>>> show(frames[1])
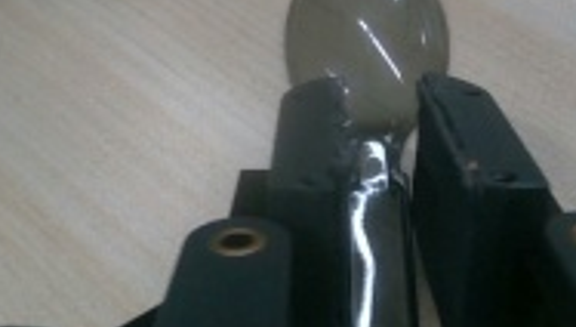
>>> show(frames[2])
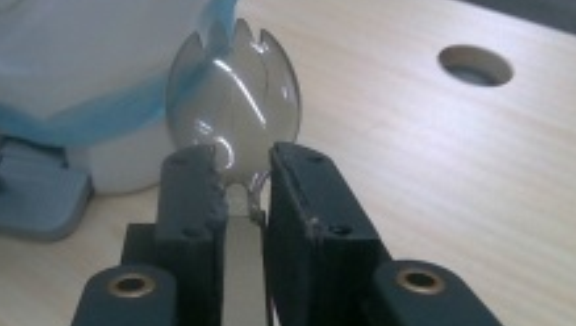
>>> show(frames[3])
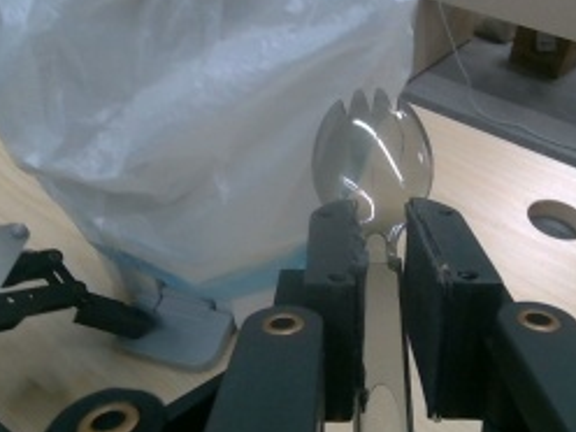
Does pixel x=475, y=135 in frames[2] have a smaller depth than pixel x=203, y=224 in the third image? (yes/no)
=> no
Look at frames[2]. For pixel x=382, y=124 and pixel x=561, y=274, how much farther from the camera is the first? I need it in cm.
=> 6
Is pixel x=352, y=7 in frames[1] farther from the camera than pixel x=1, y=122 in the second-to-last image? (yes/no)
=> no
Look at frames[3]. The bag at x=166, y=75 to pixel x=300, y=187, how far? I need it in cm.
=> 7
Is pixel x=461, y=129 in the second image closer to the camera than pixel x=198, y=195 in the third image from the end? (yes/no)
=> no
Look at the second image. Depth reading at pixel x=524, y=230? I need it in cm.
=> 32
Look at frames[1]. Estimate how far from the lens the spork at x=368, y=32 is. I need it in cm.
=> 11
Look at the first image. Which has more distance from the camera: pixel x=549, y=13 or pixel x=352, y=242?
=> pixel x=549, y=13
